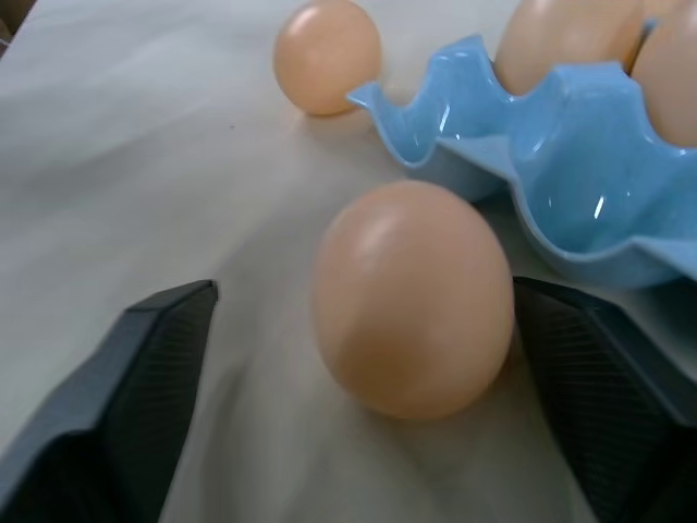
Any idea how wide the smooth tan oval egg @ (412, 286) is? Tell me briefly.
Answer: For the smooth tan oval egg @ (412, 286), the width is 37 mm.
